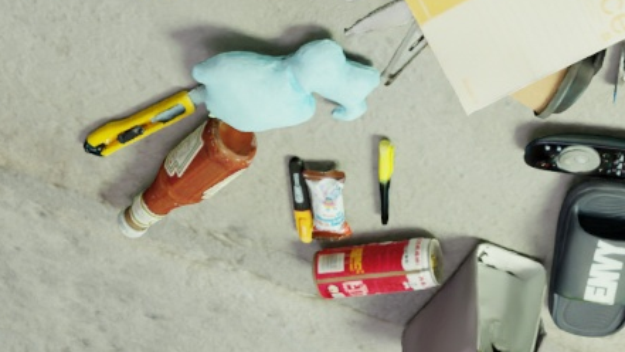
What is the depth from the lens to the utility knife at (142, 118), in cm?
130.0
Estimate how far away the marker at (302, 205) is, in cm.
135.1
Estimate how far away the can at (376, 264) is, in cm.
138.0
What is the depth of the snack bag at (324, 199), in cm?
133.8
